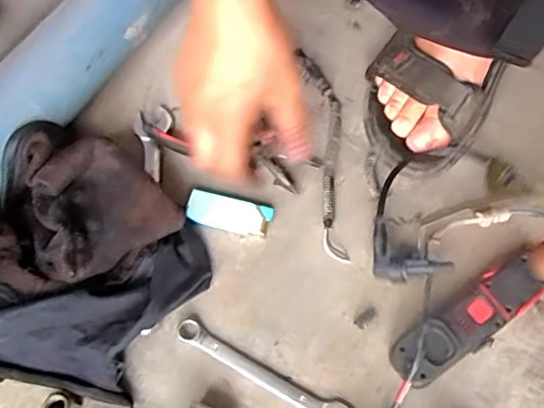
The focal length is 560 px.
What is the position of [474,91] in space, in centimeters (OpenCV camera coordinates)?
(17.9, -9.9, 48.1)

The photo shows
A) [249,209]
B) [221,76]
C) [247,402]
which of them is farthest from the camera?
[249,209]

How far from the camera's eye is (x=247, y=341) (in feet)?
1.49

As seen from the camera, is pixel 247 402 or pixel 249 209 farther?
pixel 249 209

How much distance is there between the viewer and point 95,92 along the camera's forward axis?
0.53m

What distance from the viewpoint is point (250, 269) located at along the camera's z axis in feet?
1.57

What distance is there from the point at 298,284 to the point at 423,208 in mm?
135

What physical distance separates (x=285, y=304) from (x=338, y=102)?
203mm

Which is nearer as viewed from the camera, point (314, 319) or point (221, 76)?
point (221, 76)

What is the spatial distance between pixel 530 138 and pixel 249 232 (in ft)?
0.94

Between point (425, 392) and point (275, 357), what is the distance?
0.12 meters

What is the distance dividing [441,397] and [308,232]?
6.81 inches

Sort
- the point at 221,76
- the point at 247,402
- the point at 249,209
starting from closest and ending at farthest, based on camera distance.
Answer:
the point at 221,76 < the point at 247,402 < the point at 249,209

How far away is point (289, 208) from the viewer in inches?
19.57

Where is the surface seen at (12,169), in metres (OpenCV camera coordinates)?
(-0.207, -0.027, 0.467)

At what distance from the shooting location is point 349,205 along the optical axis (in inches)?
19.74

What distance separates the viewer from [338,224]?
19.34 inches

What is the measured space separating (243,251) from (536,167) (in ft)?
0.93

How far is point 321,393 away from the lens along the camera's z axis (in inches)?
17.16

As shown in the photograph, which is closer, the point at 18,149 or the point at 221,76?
the point at 221,76

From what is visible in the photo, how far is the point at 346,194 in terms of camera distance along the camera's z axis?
505 millimetres

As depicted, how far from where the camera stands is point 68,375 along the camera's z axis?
0.44 meters

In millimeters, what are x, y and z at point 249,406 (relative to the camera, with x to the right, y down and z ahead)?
(-17, 157, 431)
